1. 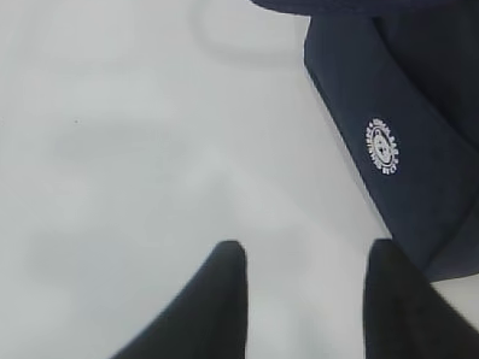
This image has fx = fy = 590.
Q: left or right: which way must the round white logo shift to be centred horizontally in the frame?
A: Left
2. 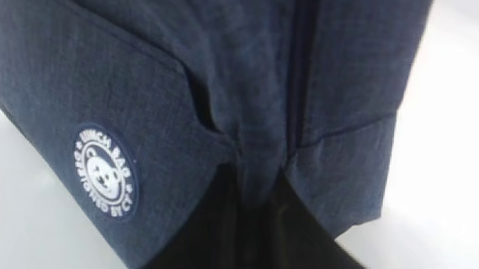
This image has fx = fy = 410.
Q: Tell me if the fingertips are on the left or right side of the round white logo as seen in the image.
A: Right
